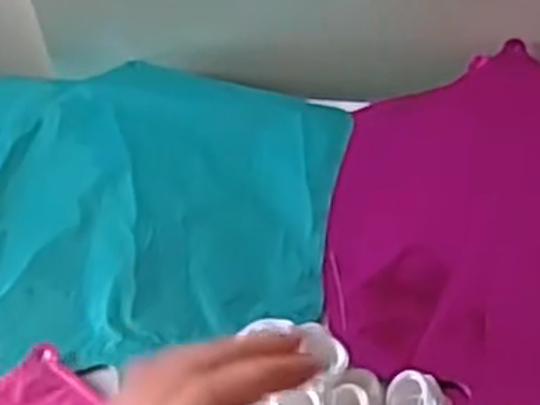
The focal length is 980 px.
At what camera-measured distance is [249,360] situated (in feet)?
1.06

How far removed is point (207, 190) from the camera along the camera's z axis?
0.56 m

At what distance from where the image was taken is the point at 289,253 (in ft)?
1.71

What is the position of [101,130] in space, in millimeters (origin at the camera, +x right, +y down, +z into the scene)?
(-101, -44, 601)

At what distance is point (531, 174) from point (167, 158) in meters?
0.21

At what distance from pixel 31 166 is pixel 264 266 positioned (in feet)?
0.54

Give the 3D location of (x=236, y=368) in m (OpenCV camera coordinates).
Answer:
(-0.010, 0.053, 0.318)

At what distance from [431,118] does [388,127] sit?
0.087 ft

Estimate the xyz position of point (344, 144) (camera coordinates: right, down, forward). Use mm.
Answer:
(44, -34, 572)

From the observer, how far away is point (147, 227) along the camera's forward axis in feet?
1.78

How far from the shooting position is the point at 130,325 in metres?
0.50

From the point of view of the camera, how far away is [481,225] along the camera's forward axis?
1.712 feet

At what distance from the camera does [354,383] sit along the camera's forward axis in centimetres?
44.7

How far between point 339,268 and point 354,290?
1.7 centimetres

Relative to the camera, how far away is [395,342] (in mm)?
473

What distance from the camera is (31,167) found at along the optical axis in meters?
0.59

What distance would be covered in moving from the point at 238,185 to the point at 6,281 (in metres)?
0.14

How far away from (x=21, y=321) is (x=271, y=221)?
0.457ft
